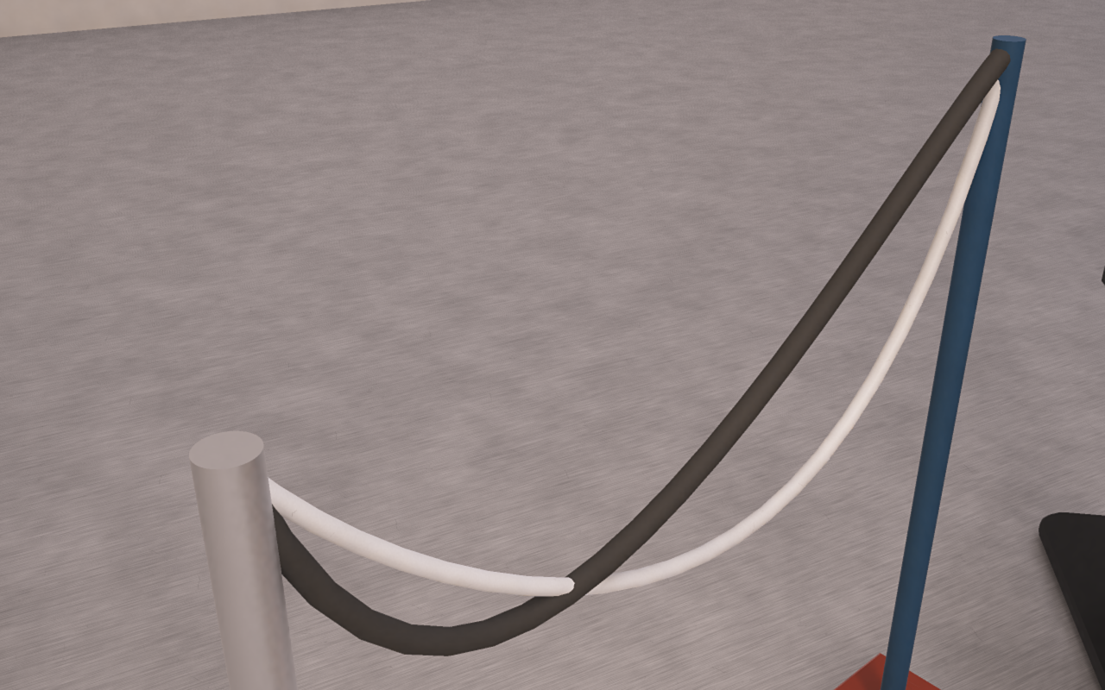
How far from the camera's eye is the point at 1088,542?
0.847 m

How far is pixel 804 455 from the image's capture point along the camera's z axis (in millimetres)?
977

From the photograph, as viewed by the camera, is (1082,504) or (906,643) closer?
(906,643)

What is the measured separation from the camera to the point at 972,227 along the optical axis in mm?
538

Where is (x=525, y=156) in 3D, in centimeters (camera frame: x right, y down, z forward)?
(-4.4, -30.3, 178.2)

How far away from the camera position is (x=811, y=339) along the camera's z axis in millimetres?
468

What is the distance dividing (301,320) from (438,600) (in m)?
0.516

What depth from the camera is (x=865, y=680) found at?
0.709 m

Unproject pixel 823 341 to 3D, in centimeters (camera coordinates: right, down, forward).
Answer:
(28.9, -0.4, 118.1)

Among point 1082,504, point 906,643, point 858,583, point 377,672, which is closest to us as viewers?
point 906,643

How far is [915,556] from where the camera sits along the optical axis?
0.626 meters

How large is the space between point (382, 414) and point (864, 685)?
0.517m

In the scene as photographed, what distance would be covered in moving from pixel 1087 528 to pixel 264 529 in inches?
29.70

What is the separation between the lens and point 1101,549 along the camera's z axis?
0.839 metres

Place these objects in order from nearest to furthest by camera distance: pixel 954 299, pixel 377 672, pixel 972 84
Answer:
pixel 972 84 → pixel 954 299 → pixel 377 672

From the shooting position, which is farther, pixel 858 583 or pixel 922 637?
pixel 858 583

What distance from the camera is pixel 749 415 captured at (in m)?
0.457

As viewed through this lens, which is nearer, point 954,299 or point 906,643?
point 954,299

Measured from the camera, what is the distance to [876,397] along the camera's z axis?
107.2cm

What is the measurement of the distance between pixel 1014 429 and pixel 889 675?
16.98 inches

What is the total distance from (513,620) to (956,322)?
29.4 cm

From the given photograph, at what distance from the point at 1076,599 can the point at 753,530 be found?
1.381 ft

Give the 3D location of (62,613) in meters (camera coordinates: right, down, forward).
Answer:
(-0.350, 0.192, 0.792)
